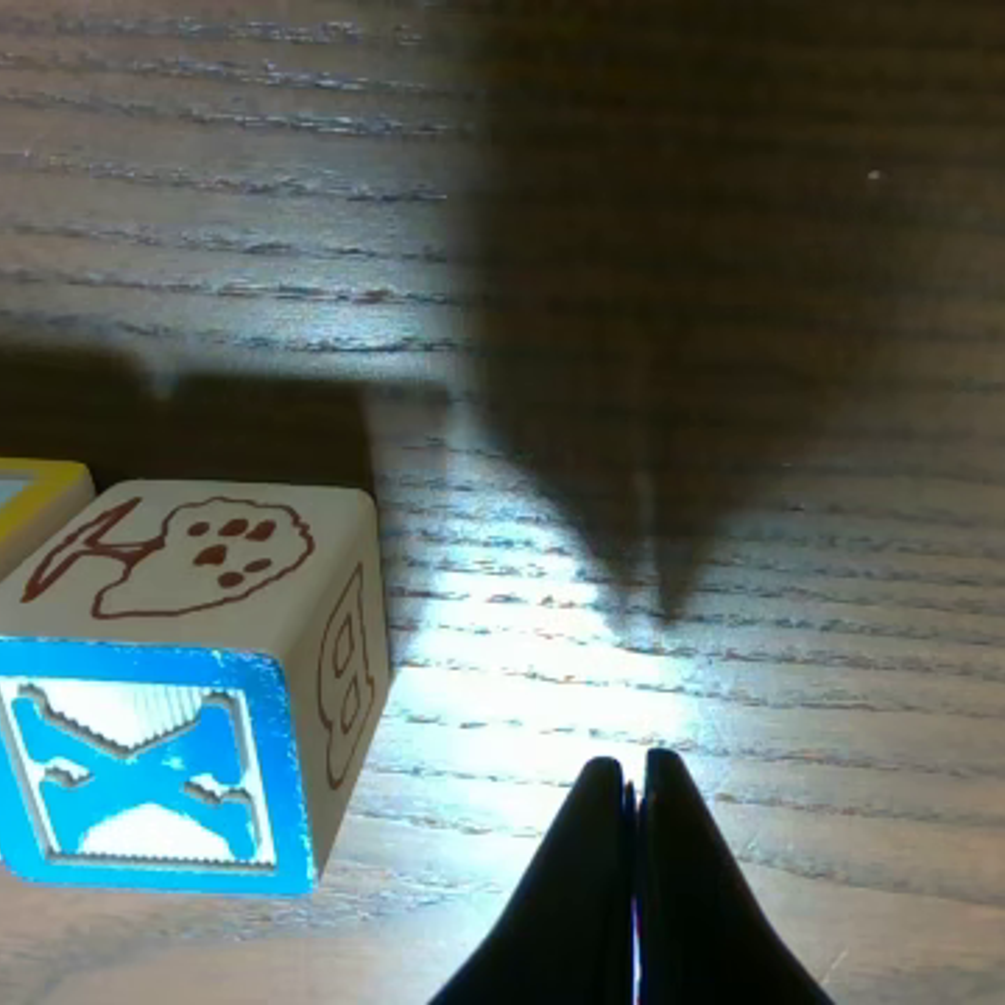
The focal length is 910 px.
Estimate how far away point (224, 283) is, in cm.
9.1
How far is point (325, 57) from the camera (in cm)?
8.1
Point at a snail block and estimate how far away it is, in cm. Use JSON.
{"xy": [163, 668], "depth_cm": 7.6}
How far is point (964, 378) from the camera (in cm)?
9.4
